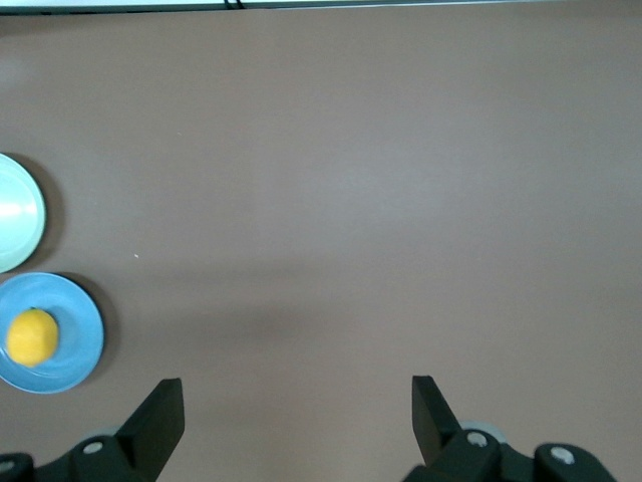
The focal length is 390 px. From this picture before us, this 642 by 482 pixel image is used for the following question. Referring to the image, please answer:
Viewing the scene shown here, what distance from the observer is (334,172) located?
2.041 ft

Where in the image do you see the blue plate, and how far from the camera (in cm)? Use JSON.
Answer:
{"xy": [77, 351], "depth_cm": 63.8}

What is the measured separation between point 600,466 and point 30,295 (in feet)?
2.531

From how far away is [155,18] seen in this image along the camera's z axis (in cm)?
60.9

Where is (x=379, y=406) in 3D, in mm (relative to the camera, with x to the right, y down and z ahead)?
(94, 273, 646)

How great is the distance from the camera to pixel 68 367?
25.12 inches

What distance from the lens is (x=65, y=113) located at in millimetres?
621

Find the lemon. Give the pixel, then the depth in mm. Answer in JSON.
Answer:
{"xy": [31, 335], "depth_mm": 584}

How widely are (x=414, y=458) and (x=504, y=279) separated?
336 mm

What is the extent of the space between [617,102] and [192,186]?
2.263ft

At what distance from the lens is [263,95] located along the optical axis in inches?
24.22

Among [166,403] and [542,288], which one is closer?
[166,403]

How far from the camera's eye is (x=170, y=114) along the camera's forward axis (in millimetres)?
619

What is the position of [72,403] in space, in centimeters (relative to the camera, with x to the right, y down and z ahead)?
(-42.7, 27.3, 65.4)

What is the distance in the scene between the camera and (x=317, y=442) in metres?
0.652

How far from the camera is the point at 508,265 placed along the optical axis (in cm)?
62.8

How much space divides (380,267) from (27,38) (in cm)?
67.2

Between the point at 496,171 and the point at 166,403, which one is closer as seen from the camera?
the point at 166,403

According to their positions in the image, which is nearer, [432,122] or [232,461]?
[432,122]
